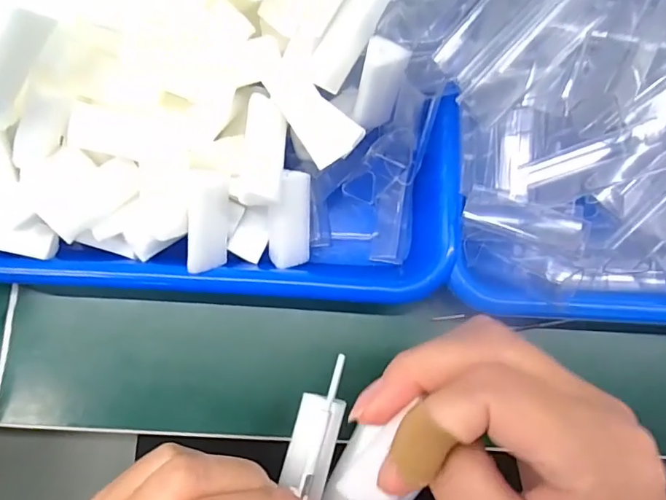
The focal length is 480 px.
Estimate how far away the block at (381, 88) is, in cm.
21.4
